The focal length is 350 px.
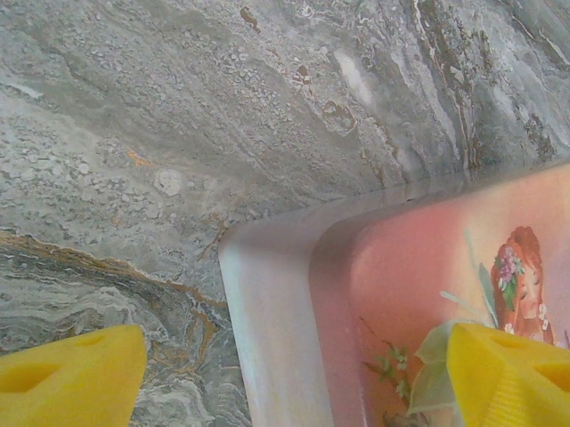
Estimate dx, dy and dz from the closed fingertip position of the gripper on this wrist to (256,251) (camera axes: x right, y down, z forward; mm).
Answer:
(-12, -23, 22)

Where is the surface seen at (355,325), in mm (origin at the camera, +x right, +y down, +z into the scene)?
(15, 25, 78)

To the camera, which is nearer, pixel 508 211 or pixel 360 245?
pixel 360 245

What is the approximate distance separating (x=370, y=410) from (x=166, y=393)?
0.301 feet

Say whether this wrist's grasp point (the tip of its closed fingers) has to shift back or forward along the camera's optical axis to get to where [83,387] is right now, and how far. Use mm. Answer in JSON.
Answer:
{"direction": "back", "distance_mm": 25}

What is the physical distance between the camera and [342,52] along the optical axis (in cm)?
18.5

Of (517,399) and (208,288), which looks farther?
(208,288)

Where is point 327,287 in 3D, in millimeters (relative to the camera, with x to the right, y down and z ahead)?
(9, 18, 83)

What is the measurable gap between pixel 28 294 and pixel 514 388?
0.451 ft

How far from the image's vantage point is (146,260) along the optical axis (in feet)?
0.436

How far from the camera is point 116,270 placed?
127 mm

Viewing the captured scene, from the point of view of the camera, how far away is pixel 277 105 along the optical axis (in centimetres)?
16.3

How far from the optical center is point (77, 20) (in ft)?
0.398

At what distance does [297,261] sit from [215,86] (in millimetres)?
92

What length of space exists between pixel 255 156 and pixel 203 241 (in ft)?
0.145

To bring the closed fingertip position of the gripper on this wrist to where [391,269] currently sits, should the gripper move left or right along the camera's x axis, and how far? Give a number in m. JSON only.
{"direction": "right", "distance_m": 0.023}

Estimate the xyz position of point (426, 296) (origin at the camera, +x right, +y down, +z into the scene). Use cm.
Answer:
(3.5, 2.1, 8.8)

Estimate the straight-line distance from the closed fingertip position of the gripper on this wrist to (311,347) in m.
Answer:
0.005

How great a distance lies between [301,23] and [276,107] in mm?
46

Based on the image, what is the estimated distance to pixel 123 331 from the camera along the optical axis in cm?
8.5

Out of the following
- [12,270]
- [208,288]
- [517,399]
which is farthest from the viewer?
[208,288]

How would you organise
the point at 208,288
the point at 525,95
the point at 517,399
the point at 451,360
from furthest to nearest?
the point at 525,95 → the point at 208,288 → the point at 451,360 → the point at 517,399

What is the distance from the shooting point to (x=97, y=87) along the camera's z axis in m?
0.124

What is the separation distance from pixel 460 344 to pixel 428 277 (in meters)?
0.018

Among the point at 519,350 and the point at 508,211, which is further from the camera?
the point at 508,211

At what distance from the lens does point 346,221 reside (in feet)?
0.299

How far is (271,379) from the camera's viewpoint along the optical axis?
11.8 centimetres
